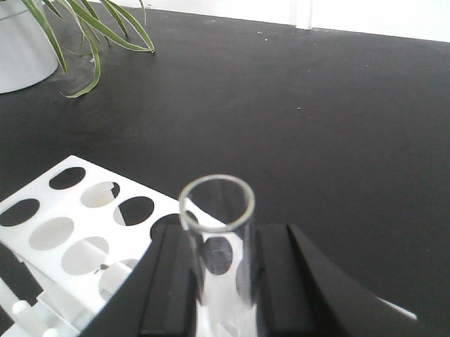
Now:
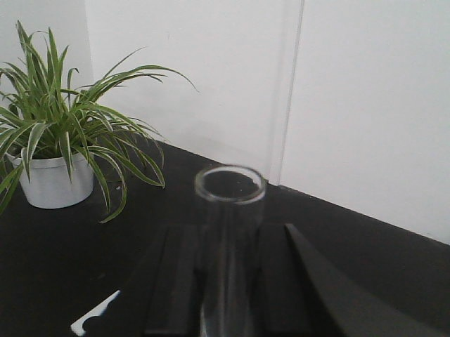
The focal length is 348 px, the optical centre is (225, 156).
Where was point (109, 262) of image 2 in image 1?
[84, 143]
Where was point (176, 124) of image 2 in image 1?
out of view
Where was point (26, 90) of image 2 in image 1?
out of view
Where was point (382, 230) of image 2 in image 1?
out of view
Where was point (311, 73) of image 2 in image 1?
out of view
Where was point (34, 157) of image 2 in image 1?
out of view
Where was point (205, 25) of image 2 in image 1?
out of view
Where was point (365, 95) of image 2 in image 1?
out of view
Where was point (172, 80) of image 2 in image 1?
out of view
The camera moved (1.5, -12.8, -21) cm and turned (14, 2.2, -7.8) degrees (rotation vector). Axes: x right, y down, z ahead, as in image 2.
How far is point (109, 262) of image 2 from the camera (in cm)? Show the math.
In image 1: (84, 143)
Lens distortion: small
Corrected for the turn = (84, 143) rotated by (-14, -2.2, 7.8) degrees = (63, 208)
Shift in y = 208 - 262 = -54 px
Pixels from centre = 208 - 156 = 52 px
Depth = (focal length * move down - pixels from centre * move ahead) / shift = (348 * (-12.8) - 52 * (-21)) / (-54) = (-4454.4 - (-1092)) / (-54) = -3362.4 / (-54) = 62.3 cm
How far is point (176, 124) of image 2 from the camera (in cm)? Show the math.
In image 1: out of view, so can't triangulate
Depth ~ 107.7 cm
